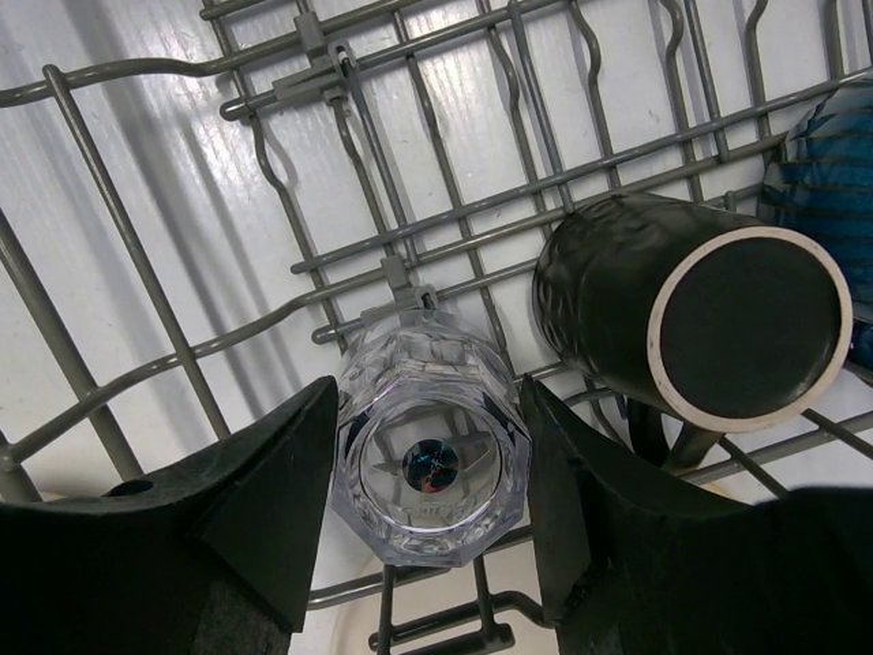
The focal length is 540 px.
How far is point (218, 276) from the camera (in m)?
0.200
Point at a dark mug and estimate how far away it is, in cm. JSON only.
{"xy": [711, 314], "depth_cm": 12.2}
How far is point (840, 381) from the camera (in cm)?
22.3
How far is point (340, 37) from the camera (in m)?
0.181
